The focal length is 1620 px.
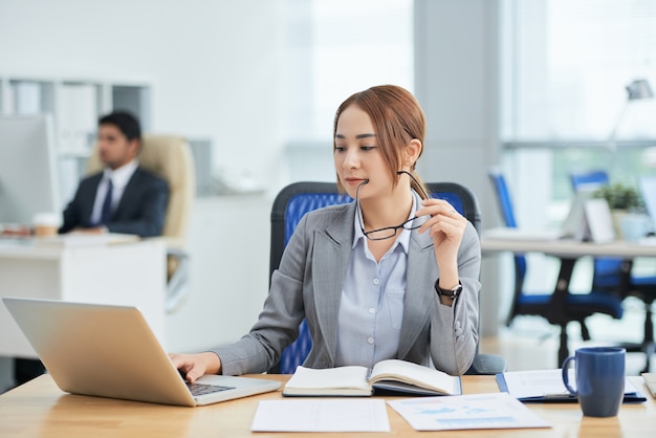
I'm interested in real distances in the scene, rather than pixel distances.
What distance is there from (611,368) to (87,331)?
0.85 metres

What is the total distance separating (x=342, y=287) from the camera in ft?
10.8

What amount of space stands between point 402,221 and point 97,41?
5.92m

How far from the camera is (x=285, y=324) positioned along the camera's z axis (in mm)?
3332

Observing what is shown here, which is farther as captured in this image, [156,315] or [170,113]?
[170,113]

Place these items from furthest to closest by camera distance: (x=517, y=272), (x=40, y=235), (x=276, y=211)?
(x=517, y=272) → (x=40, y=235) → (x=276, y=211)

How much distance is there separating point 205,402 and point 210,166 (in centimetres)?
712

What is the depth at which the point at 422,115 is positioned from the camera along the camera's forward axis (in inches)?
133

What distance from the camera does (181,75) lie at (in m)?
9.87

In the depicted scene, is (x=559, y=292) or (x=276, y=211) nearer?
(x=276, y=211)

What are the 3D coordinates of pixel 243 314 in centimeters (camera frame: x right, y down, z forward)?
(-50, 57, 962)

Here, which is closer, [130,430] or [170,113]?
[130,430]

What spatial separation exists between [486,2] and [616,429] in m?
7.26

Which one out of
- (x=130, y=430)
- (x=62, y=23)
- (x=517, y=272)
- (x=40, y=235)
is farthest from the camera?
(x=62, y=23)

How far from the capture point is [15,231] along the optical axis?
245 inches

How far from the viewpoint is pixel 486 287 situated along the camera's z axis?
971 centimetres

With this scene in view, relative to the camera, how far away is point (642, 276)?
307 inches

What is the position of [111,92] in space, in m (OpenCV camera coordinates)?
(-1.23, -0.72, 9.24)

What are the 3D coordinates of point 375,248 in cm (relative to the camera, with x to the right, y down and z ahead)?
(10, 6, 336)

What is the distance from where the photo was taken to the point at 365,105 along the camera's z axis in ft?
10.7

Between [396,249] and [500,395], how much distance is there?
69 centimetres

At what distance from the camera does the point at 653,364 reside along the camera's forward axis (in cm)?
829

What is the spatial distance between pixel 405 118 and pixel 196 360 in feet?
2.28
